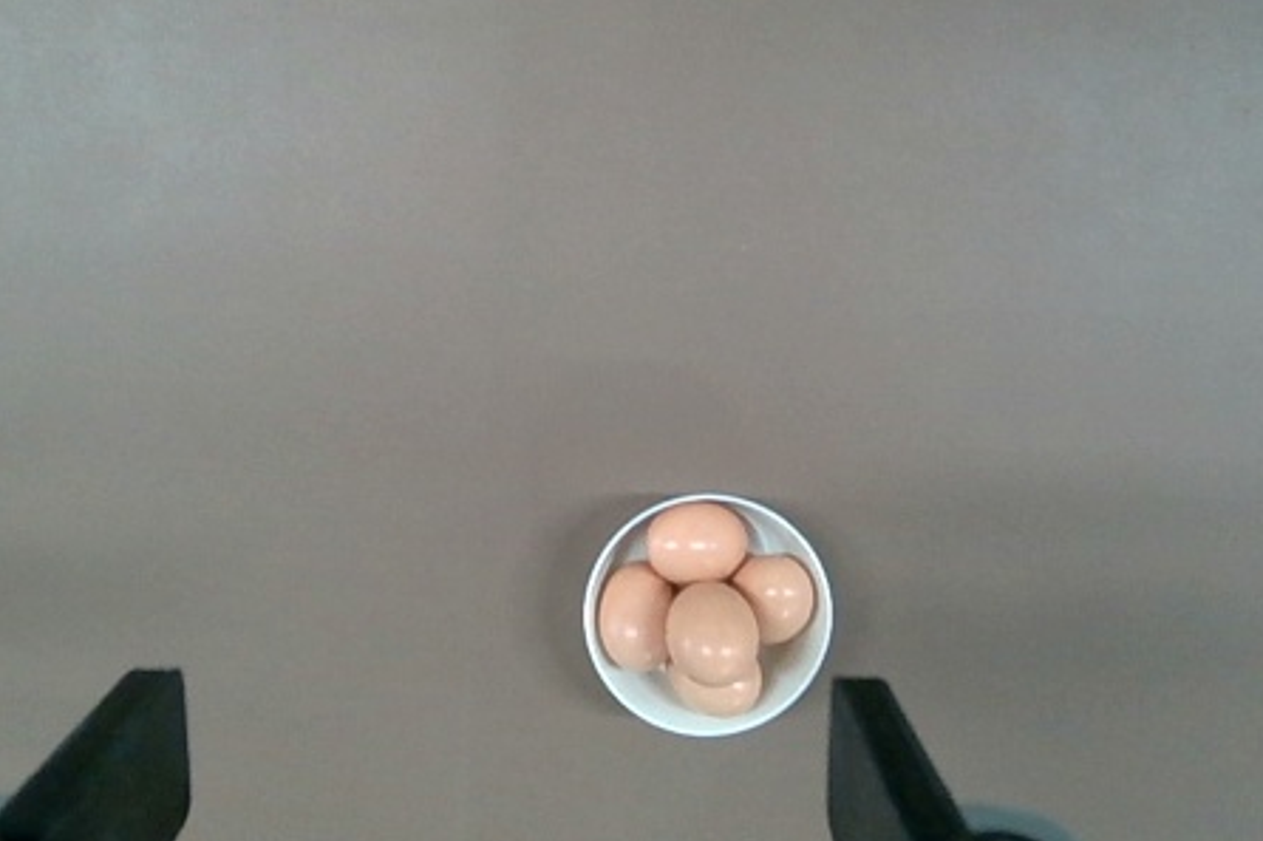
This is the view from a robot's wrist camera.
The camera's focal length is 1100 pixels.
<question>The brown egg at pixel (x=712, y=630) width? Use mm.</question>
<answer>around 42 millimetres</answer>
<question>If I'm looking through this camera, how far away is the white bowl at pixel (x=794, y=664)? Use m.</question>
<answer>around 0.536 metres</answer>
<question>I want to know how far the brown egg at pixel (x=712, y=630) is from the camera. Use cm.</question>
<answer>around 50.2 centimetres</answer>
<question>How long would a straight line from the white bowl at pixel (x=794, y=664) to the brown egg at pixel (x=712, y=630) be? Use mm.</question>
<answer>around 62 millimetres</answer>
